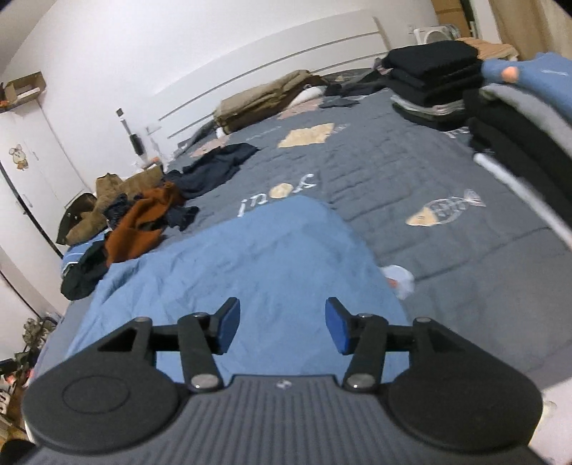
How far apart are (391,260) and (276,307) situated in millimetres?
169

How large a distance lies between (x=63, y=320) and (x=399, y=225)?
95.0 cm

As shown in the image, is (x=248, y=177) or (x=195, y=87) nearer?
(x=248, y=177)

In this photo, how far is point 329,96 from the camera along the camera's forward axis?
1.29m

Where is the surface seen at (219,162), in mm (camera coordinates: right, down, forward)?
(-247, -296, 967)

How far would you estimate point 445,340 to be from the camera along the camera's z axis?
72mm

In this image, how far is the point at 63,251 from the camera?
5.346 ft

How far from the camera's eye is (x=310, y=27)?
4.361 ft

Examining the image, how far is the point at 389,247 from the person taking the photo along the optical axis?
1.197 ft

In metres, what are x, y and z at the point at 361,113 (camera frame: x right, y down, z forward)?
(0.291, -0.470, 0.880)

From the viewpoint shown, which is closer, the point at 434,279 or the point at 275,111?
the point at 434,279

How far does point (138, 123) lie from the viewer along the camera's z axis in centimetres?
175.5

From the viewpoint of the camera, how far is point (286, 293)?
0.36 meters

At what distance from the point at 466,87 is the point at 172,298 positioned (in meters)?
0.83

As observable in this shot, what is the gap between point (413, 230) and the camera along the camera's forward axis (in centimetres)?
36.6

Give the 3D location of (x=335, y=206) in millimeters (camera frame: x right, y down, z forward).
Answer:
(100, -64, 499)

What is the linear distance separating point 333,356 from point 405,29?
2.08m

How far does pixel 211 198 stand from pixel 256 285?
46.0 centimetres

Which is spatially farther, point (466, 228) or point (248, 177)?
point (248, 177)

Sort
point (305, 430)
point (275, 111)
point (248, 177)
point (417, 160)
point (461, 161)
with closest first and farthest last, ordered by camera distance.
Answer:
1. point (305, 430)
2. point (461, 161)
3. point (417, 160)
4. point (248, 177)
5. point (275, 111)

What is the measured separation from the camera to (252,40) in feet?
4.63

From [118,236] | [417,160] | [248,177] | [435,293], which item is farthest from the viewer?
[248,177]

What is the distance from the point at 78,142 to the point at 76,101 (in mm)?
404
